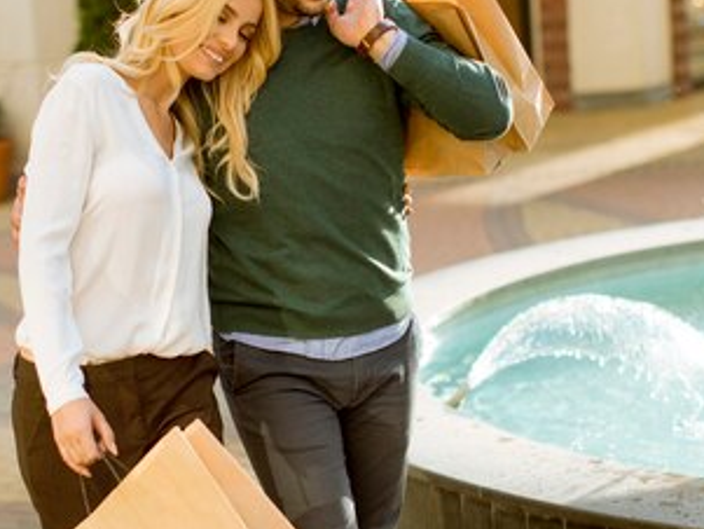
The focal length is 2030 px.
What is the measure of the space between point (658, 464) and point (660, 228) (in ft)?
8.94

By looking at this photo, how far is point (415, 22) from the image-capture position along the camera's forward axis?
3.81 metres

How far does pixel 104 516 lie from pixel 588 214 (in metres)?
8.62

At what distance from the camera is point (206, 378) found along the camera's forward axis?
3774 mm

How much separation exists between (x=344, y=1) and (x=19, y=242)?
74cm

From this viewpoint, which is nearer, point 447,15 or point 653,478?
point 447,15

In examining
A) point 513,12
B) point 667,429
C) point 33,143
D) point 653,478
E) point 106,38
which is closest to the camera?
point 33,143

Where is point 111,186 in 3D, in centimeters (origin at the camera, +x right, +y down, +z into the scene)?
(-43, -14, 362)

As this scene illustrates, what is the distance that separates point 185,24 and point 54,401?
71 cm

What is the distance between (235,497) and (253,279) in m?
0.47

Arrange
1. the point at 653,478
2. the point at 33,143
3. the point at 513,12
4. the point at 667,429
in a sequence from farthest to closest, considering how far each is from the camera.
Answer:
1. the point at 513,12
2. the point at 667,429
3. the point at 653,478
4. the point at 33,143

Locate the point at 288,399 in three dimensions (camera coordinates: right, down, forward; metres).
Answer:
(-0.12, 0.25, 3.74)

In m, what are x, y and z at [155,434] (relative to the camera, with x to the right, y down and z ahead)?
(-0.36, 0.31, 3.76)

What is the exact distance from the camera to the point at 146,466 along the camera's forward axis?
3455mm

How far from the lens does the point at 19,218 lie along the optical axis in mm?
3724

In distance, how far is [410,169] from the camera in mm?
3971

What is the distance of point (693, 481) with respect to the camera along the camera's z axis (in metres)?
4.49

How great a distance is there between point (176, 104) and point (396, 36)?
43cm

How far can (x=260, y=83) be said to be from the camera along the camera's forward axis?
370 centimetres

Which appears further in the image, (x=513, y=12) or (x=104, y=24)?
(x=513, y=12)

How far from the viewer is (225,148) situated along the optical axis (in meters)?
3.72

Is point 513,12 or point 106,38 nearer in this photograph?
point 106,38

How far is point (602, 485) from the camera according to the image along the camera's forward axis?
14.9ft
